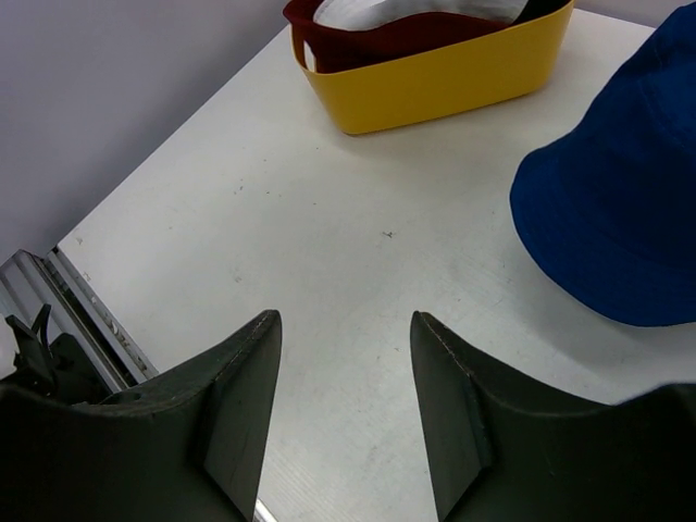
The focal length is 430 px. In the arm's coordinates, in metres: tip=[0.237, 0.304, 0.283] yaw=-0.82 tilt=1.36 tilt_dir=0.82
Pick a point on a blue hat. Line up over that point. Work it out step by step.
Blue hat: pixel (603, 200)
Going straight down, the gripper lands at: (428, 417)
Offset right in the picture ≈ 0.139 m
Offset up in the picture ≈ 0.108 m
Picture right, in the arm's axes = (cos(yaw), sin(yaw)) = (cos(-0.82), sin(-0.82)) = (0.682, -0.731)
Picture up, in the arm's axes = (-sin(yaw), cos(yaw)) = (0.731, 0.682)
Move = offset right × picture right + offset up × picture up = 0.139 × (0.682, -0.731) + 0.108 × (0.731, 0.682) = (0.174, -0.028) m
Goal = tip + move = (0.237, 0.304) + (0.174, -0.028) = (0.411, 0.276) m
Distance to move = √(0.174² + (-0.028)²) = 0.176 m
Already lined up (within 0.02 m)? 0.176 ≥ 0.02, so no
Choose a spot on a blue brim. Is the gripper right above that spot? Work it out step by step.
Blue brim: pixel (629, 288)
Going straight down, the gripper lands at: (428, 417)
Offset right in the picture ≈ 0.153 m
Offset up in the picture ≈ 0.063 m
Picture right, in the arm's axes = (cos(yaw), sin(yaw)) = (cos(-0.82), sin(-0.82)) = (0.682, -0.731)
Picture up, in the arm's axes = (-sin(yaw), cos(yaw)) = (0.731, 0.682)
Move = offset right × picture right + offset up × picture up = 0.153 × (0.682, -0.731) + 0.063 × (0.731, 0.682) = (0.150, -0.069) m
Goal = tip + move = (0.237, 0.304) + (0.150, -0.069) = (0.387, 0.235) m
Distance to move = √(0.150² + (-0.069)²) = 0.165 m
Lined up (within 0.02 m)? 0.165 ≥ 0.02, so no
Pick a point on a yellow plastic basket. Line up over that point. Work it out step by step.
Yellow plastic basket: pixel (506, 64)
Going straight down, the gripper lands at: (428, 417)
Offset right in the picture ≈ 0.121 m
Offset up in the picture ≈ 0.347 m
Picture right, in the arm's axes = (cos(yaw), sin(yaw)) = (cos(-0.82), sin(-0.82)) = (0.682, -0.731)
Picture up, in the arm's axes = (-sin(yaw), cos(yaw)) = (0.731, 0.682)
Move = offset right × picture right + offset up × picture up = 0.121 × (0.682, -0.731) + 0.347 × (0.731, 0.682) = (0.336, 0.148) m
Goal = tip + move = (0.237, 0.304) + (0.336, 0.148) = (0.573, 0.452) m
Distance to move = √(0.336² + 0.148²) = 0.367 m
Already lined up (within 0.02 m)? 0.367 ≥ 0.02, so no
